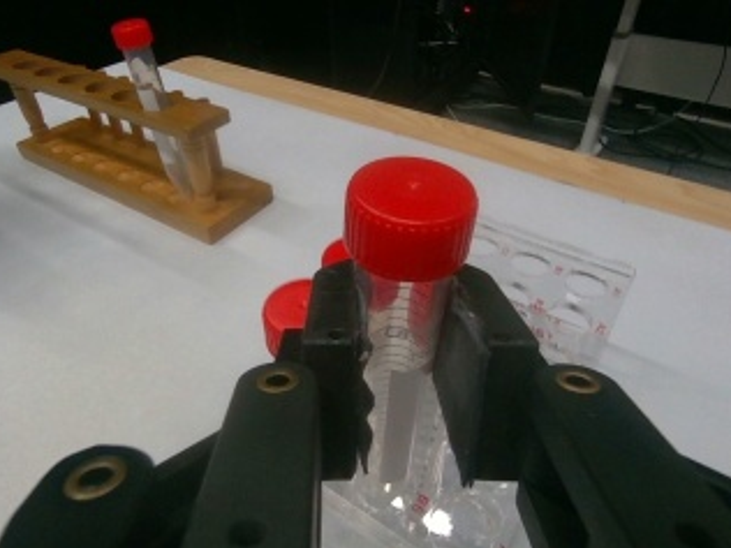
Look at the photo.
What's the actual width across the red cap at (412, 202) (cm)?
~1.7 cm.
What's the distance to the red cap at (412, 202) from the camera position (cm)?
~6.5 cm.
